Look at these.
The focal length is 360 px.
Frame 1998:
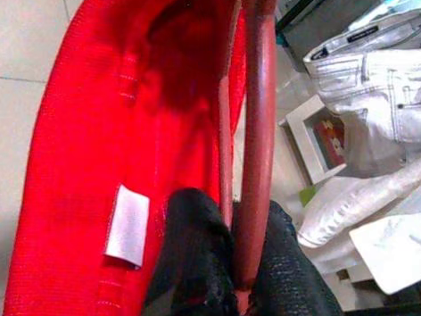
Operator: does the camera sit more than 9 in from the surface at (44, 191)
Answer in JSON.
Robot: {"estimate": false}
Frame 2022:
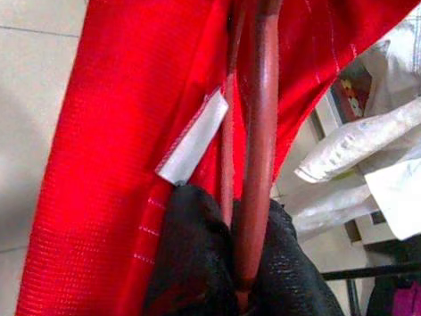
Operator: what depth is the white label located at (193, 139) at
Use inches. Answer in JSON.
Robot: {"estimate_in": 4.2}
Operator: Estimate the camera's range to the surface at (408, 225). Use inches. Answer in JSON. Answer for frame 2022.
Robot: {"estimate_in": 21.6}
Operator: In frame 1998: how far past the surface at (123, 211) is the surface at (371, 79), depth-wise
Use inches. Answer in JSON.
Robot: {"estimate_in": 19.9}
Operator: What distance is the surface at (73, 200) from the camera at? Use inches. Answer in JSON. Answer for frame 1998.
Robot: {"estimate_in": 4.6}
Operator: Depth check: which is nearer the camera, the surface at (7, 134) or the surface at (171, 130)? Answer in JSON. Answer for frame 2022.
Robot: {"estimate": "surface at (171, 130)"}
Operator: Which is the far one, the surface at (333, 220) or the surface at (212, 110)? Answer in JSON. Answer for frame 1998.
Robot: {"estimate": "surface at (333, 220)"}
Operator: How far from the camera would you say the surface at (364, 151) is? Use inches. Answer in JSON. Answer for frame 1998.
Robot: {"estimate_in": 26.4}
